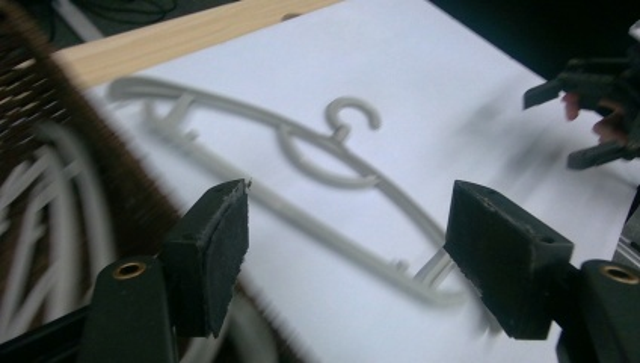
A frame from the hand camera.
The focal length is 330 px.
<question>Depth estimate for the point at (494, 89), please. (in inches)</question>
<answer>about 19 in</answer>
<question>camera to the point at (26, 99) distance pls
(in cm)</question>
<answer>about 25 cm</answer>
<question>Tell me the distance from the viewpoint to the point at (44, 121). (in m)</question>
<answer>about 0.27 m</answer>
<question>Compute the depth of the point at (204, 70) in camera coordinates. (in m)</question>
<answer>about 0.39 m</answer>
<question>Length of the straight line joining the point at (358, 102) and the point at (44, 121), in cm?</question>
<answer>about 32 cm</answer>
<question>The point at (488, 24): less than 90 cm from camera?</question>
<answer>yes</answer>
